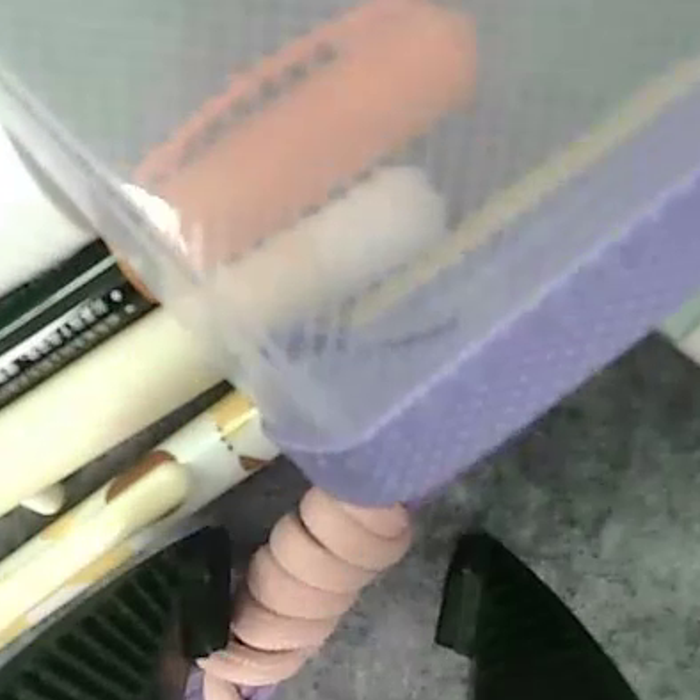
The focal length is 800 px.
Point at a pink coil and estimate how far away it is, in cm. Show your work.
Location: (286, 613)
Opposite edges: (251, 567), (329, 634)
Span in the image = √((329 − 251)² + (634 − 567)²) = 103 px
Actual span ≈ 1.5 cm
Depth = focal length × actual span / span in the image = 800 × 1.5 / 103 = 11.7 cm
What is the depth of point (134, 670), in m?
0.097
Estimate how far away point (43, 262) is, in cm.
9.5
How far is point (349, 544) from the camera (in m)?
0.104
